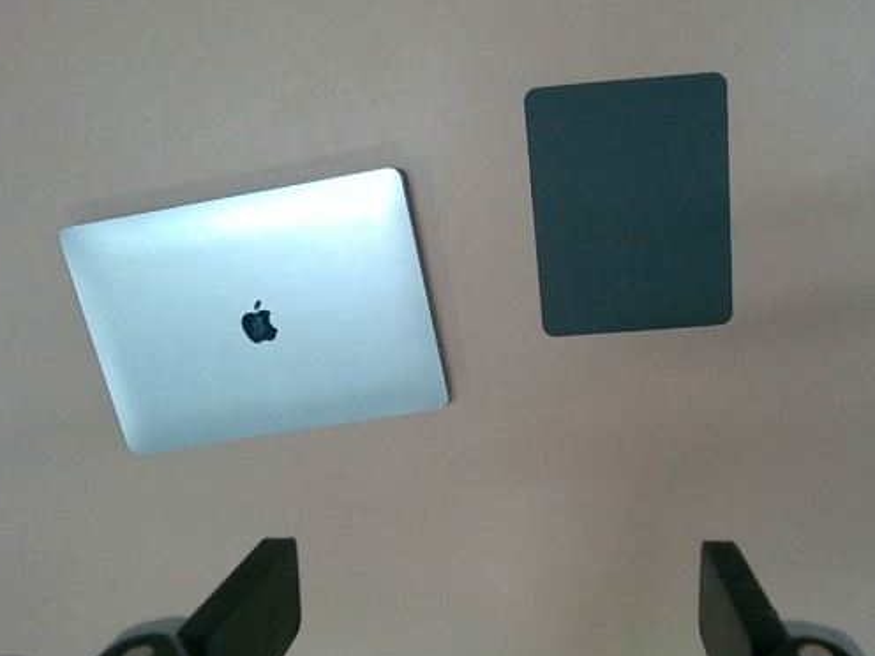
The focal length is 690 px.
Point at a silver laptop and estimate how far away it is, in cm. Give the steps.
Position in the image: (256, 314)
Edges: (96, 346), (424, 286)
Size in the image = √((424 - 96)² + (346 - 286)²) = 333 px
True size ≈ 30.5 cm
Depth = focal length × true size / size in the image = 690 × 30.5 / 333 = 63.2 cm
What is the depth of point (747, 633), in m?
0.12
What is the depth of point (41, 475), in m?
0.64
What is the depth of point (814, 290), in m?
0.59
